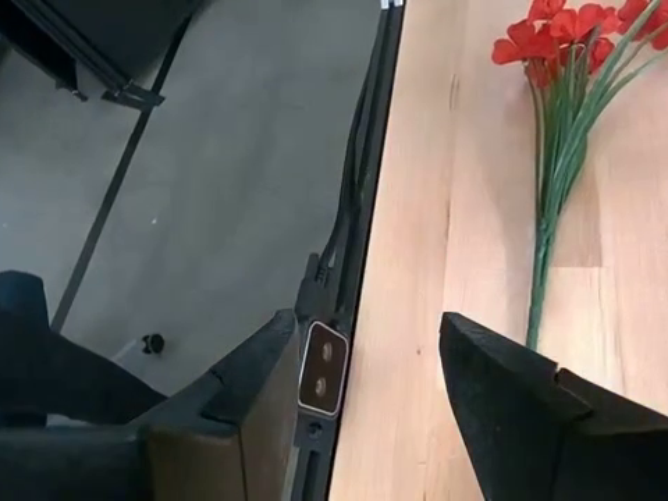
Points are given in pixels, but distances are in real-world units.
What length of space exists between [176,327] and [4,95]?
7.923 feet

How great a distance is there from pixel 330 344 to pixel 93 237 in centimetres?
185.2

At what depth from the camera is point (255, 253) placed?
1429 millimetres

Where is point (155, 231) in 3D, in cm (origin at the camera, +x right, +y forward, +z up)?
(-66.8, 167.7, 7.1)

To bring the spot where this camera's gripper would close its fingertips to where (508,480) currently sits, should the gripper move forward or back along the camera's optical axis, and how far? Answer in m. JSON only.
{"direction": "back", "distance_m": 0.036}

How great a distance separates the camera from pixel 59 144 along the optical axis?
226.8 cm

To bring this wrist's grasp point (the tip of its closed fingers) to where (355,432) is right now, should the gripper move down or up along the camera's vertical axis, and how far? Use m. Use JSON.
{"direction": "down", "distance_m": 0.081}

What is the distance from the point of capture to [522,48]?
27.0 centimetres

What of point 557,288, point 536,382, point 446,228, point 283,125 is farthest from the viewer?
point 283,125

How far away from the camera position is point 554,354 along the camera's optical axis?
225 mm

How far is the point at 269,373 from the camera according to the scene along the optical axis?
73mm

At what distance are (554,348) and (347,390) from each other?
11.2cm

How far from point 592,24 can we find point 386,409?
0.25 meters

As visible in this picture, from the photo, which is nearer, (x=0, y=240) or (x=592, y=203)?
(x=592, y=203)

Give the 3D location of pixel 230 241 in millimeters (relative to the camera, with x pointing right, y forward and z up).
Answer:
(-345, 1499, 31)

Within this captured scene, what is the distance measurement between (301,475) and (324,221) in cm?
114.6

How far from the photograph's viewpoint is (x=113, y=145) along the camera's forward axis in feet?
6.76

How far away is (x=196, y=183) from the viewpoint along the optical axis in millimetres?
1701

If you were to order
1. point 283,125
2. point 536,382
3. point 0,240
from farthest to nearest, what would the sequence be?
point 0,240
point 283,125
point 536,382

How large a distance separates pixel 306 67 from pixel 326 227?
74.5 centimetres

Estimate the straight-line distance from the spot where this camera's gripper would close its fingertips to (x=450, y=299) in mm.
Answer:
158

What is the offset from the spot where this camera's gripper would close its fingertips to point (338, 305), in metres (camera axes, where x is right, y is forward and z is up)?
(-0.008, 0.162, -0.015)

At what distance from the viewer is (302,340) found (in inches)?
8.71

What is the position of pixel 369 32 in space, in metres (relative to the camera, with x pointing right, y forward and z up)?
(0.132, 1.672, 0.815)

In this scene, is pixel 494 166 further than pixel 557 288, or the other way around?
pixel 494 166

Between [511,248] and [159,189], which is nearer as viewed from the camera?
[511,248]

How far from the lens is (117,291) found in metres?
1.62
